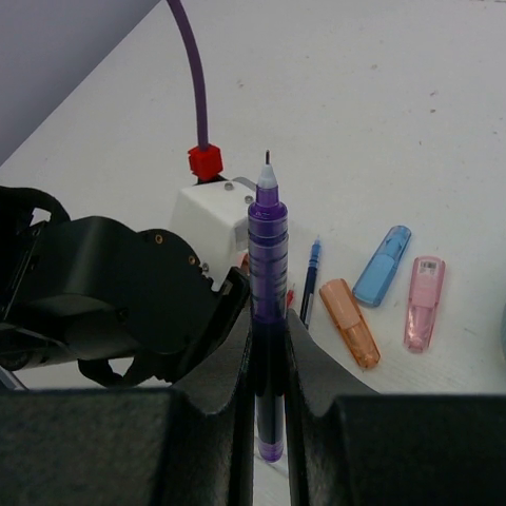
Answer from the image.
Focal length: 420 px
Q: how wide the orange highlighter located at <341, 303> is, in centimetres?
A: 2.4 centimetres
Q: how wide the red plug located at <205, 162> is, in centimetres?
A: 2.1 centimetres
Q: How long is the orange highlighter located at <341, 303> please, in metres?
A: 0.085 metres
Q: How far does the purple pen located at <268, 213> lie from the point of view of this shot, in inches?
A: 3.8 inches
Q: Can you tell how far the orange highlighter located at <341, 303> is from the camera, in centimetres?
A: 37.1 centimetres
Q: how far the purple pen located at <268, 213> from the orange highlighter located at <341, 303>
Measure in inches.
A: 11.2 inches
